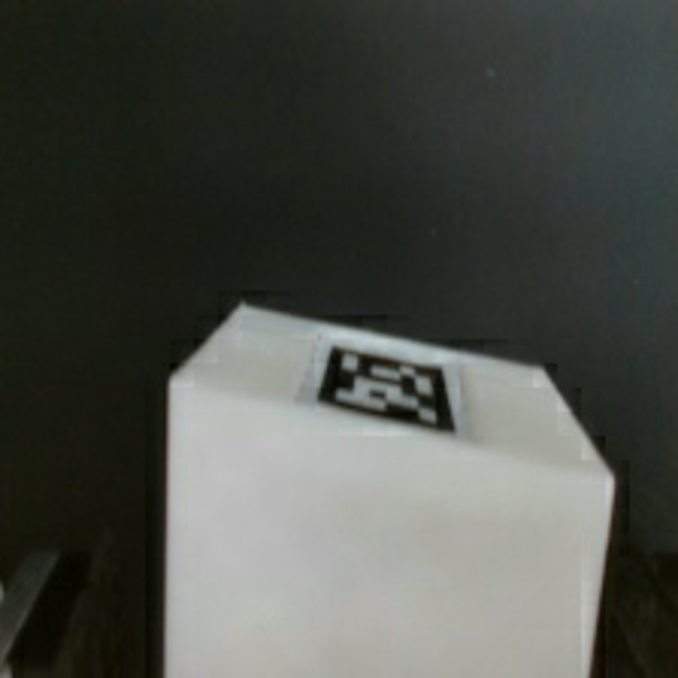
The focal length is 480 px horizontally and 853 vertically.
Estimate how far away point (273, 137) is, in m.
0.090
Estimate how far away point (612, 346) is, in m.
0.088
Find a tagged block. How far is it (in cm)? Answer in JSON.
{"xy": [379, 516], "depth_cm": 6.5}
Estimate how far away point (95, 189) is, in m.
0.094
